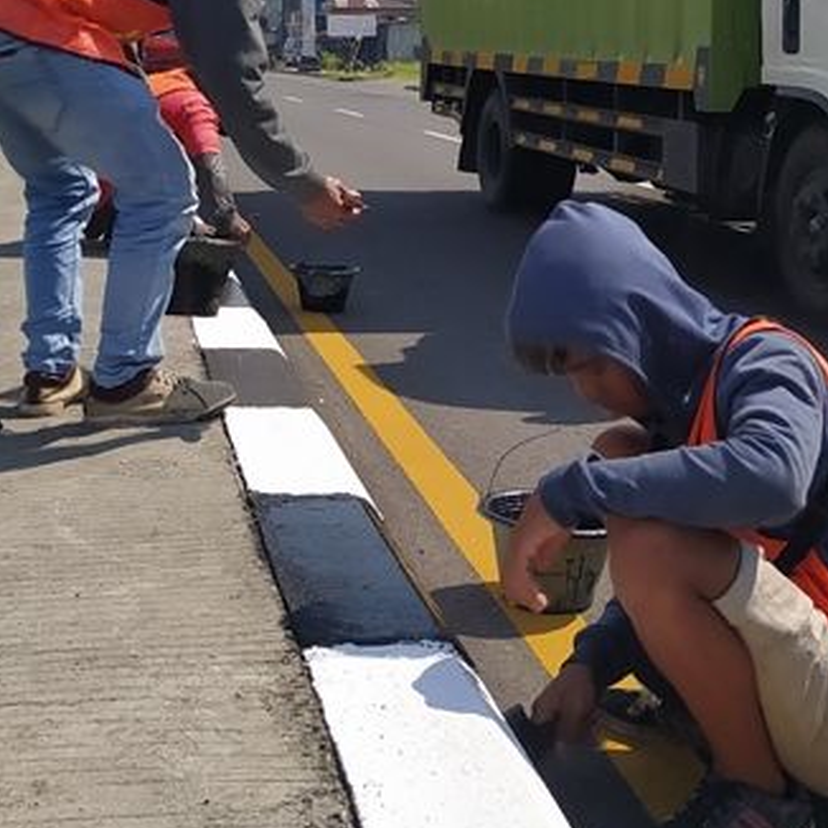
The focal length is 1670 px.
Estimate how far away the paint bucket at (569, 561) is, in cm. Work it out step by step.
Edge pixels: (488, 493), (587, 610)
Physical size ≈ 29.9 cm
Apparent size = √((587 − 488)² + (610 − 493)²) = 153 px
Distance = focal length × physical size / apparent size = 1670 × 29.9 / 153 = 326.4 cm
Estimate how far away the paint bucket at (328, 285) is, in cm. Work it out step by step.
Edge pixels: (291, 273), (357, 273)
Physical size ≈ 30.1 cm
Apparent size = 357 − 291 = 66 px
Distance = focal length × physical size / apparent size = 1670 × 30.1 / 66 = 761.6 cm
